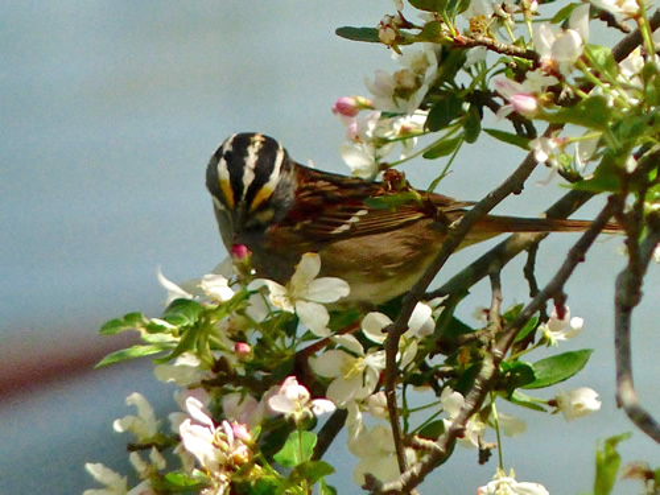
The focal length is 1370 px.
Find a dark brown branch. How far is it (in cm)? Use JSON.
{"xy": [427, 279], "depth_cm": 41.1}
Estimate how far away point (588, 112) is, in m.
0.34
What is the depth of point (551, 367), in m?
0.46
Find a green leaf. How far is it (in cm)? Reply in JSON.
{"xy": [559, 367], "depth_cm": 45.5}
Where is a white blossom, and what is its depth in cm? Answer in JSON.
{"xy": [306, 293], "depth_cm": 43.3}
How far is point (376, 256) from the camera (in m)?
0.61
